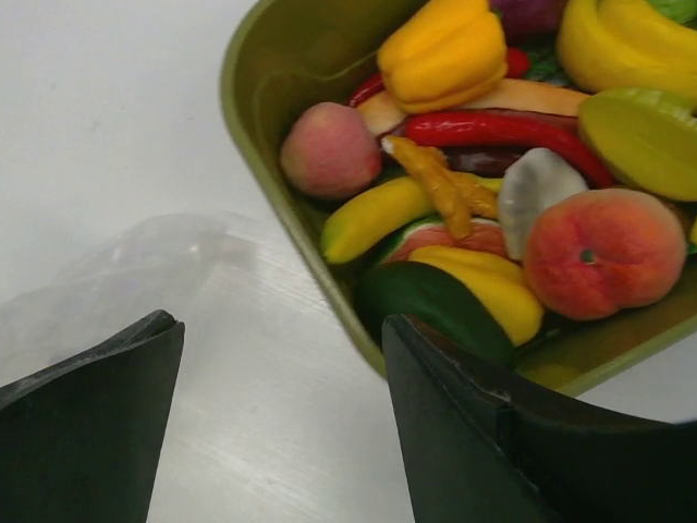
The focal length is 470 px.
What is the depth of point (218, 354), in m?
0.415
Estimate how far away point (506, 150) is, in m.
0.347
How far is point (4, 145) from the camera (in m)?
0.490
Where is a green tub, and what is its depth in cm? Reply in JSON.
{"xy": [300, 59], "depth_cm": 32.7}
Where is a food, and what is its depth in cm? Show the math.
Position in the image: (604, 256)
Endpoints: (586, 192), (620, 308)
Apparent span = √((620 - 586)² + (308 - 192)²) = 121 px
Actual span ≈ 6.7 cm
Distance = focal length · actual span / apparent span = 470 · 6.7 / 121 = 26.0 cm
